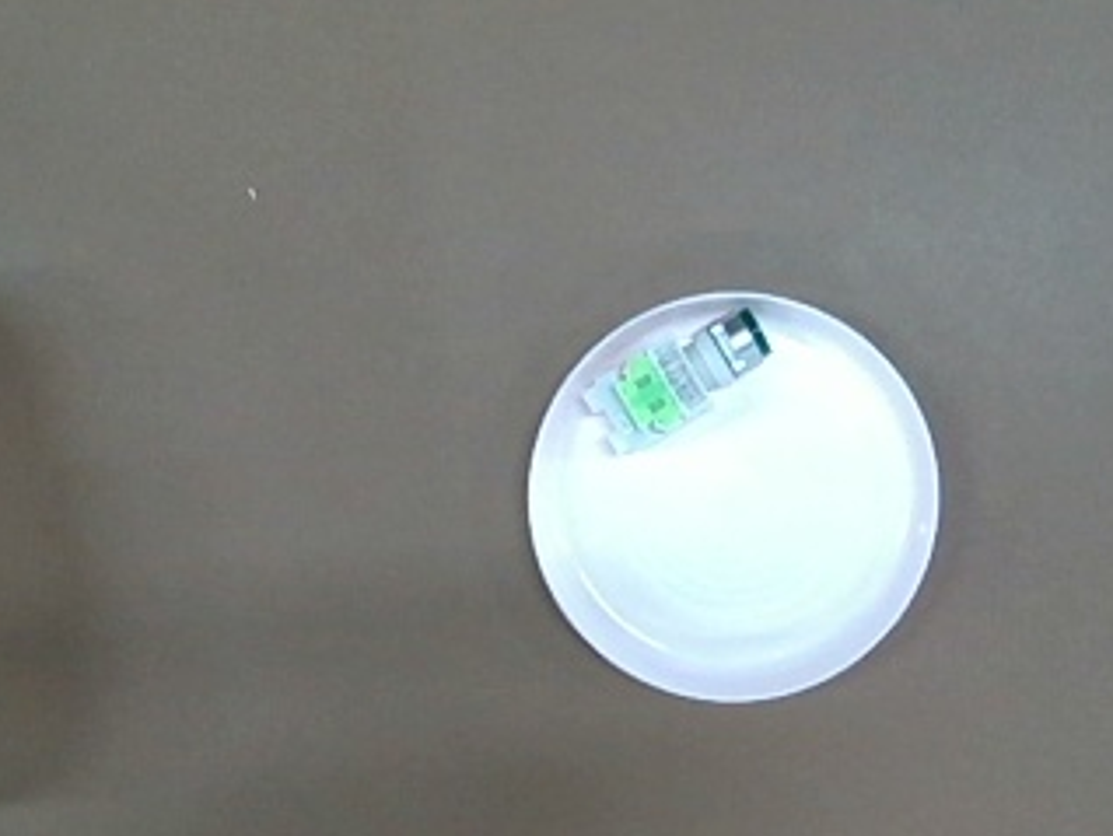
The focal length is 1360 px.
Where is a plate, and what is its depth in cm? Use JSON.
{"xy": [740, 557], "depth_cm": 62.8}
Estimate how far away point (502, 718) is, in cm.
64.7
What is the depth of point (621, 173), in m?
0.609
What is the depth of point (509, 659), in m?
0.643
